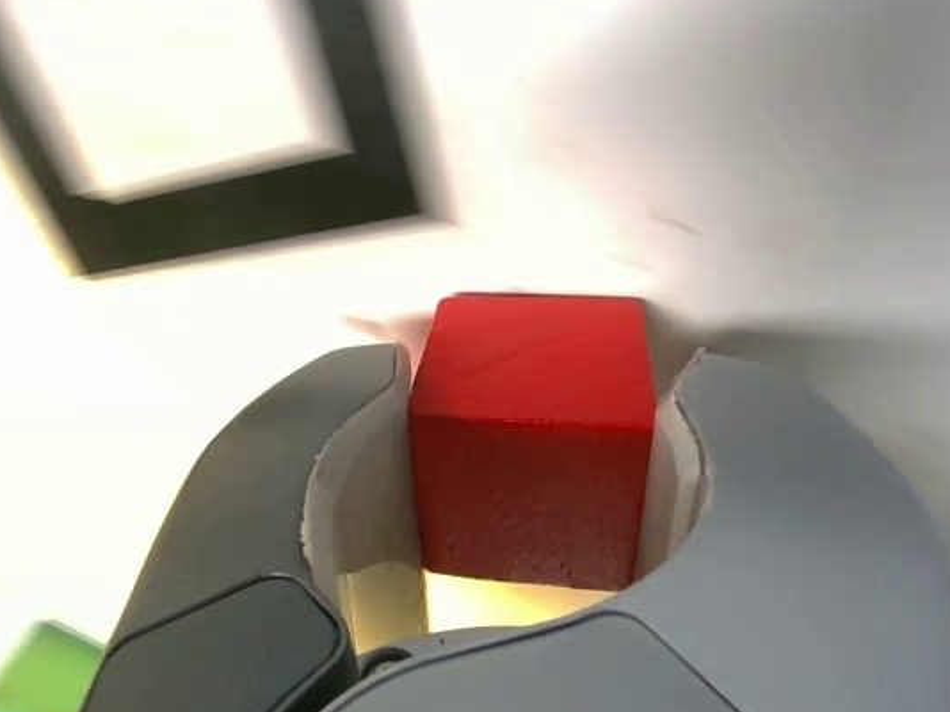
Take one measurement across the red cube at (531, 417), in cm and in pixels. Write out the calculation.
True span ≈ 5.6 cm
Edges: (519, 583), (541, 296)
Apparent span = √((541 − 519)² + (583 − 296)²) = 288 px
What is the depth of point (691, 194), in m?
0.123
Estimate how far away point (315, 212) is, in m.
0.144
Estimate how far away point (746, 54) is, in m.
0.108
